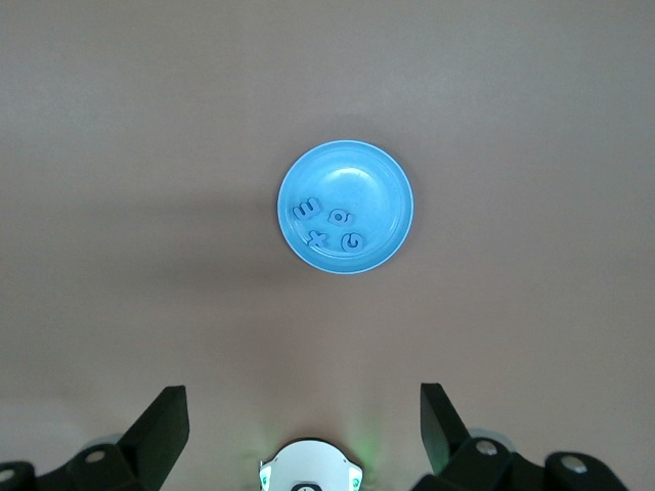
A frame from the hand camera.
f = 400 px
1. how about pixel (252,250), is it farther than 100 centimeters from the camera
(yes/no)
No.
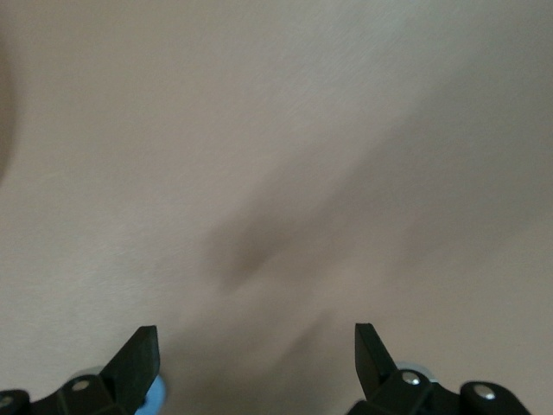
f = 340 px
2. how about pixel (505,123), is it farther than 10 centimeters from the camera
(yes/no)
Yes.
